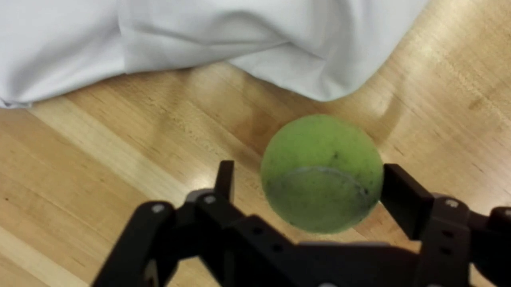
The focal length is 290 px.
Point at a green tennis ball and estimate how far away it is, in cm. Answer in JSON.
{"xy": [321, 164], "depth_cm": 12.6}
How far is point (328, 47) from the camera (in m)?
0.15
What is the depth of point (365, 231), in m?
0.21
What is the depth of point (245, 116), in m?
0.19
